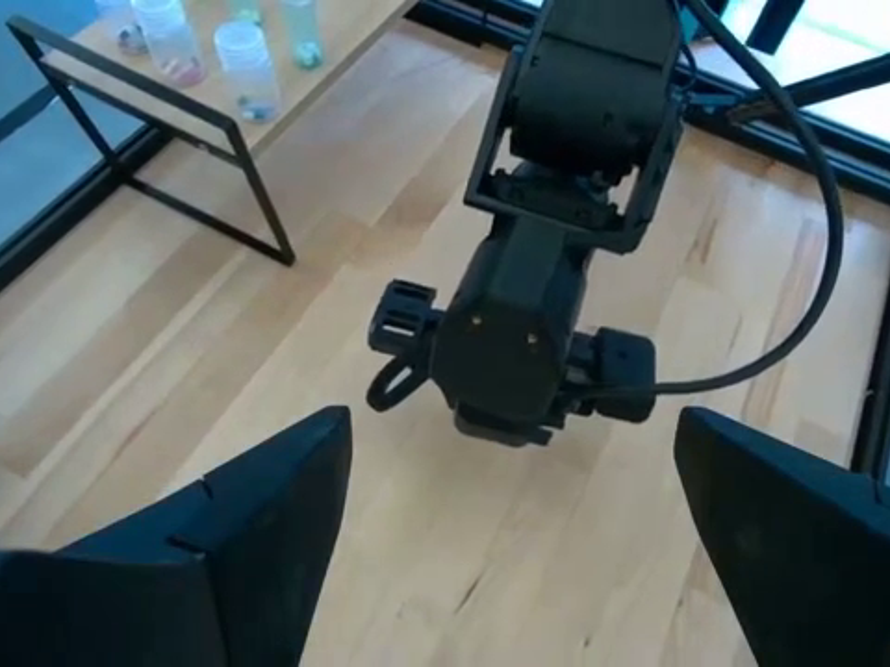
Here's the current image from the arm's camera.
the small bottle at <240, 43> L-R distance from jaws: 16 centimetres to the left
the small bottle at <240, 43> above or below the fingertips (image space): above
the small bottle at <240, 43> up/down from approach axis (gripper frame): 11 centimetres up
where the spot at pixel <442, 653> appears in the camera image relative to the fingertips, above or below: below
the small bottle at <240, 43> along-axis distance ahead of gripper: 34 centimetres
